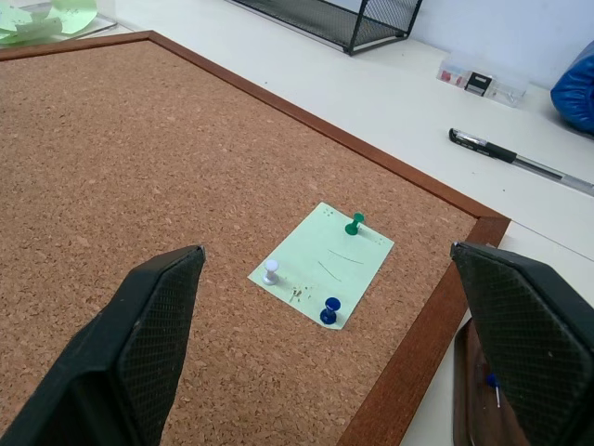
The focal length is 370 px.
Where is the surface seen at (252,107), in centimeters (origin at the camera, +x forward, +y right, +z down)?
(30.6, -3.3, -9.7)

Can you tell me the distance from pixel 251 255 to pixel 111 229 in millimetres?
71

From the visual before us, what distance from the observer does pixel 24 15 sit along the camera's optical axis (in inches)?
13.29

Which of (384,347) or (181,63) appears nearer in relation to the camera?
(384,347)

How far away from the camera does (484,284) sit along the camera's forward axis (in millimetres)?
87

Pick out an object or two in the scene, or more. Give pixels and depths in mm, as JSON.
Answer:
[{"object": "pale green note", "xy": [321, 264], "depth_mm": 192}]

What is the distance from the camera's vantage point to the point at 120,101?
0.274 meters

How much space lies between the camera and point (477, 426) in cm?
14.5

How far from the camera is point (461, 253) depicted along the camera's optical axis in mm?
97

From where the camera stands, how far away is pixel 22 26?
32.3cm

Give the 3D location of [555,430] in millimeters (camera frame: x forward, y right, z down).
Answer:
(63, 46, 36)

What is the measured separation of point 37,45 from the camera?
0.324 m

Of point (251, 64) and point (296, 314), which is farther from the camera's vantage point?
point (251, 64)

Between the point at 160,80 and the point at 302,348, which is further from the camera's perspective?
the point at 160,80

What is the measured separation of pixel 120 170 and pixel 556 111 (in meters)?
0.552

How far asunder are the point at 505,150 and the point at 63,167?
0.365 m

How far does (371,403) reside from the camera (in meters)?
0.142

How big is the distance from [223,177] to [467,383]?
0.558 feet
